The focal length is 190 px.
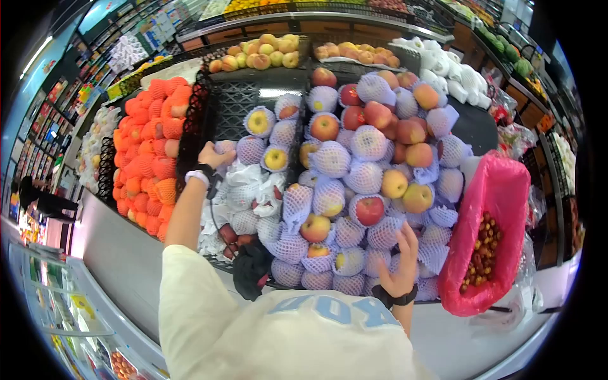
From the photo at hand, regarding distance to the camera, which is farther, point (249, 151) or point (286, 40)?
point (286, 40)

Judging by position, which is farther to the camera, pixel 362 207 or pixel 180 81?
pixel 180 81

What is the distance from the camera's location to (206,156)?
0.478m

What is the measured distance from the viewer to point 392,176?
40.8 centimetres

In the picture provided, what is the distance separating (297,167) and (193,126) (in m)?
0.399

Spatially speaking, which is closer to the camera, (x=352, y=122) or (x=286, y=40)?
(x=352, y=122)

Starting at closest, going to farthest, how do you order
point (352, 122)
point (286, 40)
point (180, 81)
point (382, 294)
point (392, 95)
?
1. point (382, 294)
2. point (392, 95)
3. point (352, 122)
4. point (180, 81)
5. point (286, 40)

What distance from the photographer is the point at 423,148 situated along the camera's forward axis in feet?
1.240

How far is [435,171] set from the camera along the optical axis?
0.388 m

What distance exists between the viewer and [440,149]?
379 millimetres

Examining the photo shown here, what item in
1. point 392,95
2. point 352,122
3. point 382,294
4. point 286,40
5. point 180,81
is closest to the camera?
point 382,294

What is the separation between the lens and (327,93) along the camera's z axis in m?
0.480

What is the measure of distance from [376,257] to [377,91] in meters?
0.401

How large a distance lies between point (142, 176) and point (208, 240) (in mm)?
354

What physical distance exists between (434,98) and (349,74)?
0.285 metres

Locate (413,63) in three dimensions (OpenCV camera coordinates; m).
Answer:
(0.448, -0.431, 0.526)

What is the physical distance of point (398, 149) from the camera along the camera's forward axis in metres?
0.458

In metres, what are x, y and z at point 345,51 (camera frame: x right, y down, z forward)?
(0.237, -0.587, 0.725)

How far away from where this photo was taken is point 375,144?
0.396 metres

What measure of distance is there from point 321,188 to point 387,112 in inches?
9.22

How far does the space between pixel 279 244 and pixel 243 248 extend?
0.150 m

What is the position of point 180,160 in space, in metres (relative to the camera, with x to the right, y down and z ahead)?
(-0.365, -0.059, 0.551)

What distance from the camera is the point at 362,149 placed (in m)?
0.406
